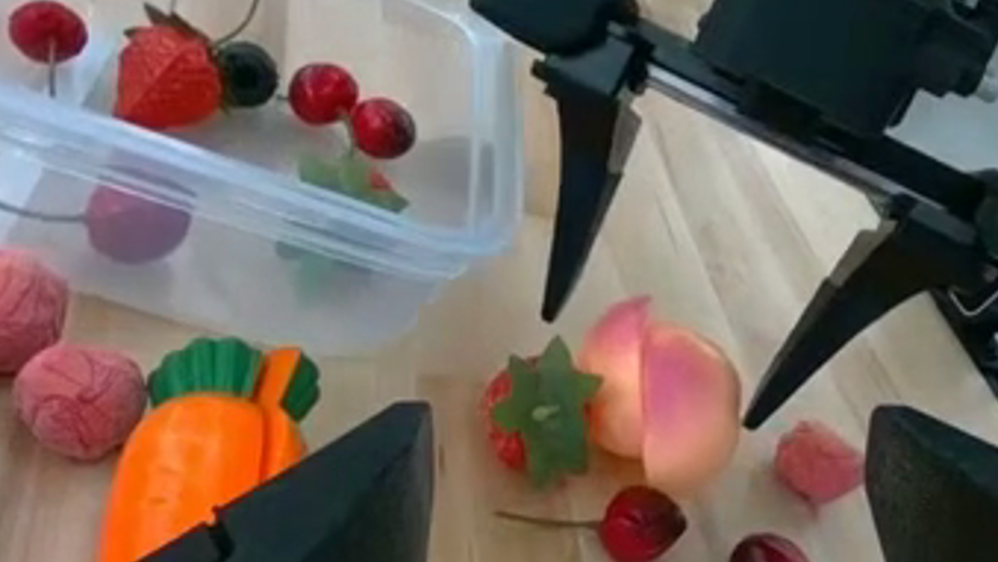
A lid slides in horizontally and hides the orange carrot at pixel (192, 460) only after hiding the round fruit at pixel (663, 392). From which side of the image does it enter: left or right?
right

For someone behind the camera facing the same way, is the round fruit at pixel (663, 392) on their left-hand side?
no

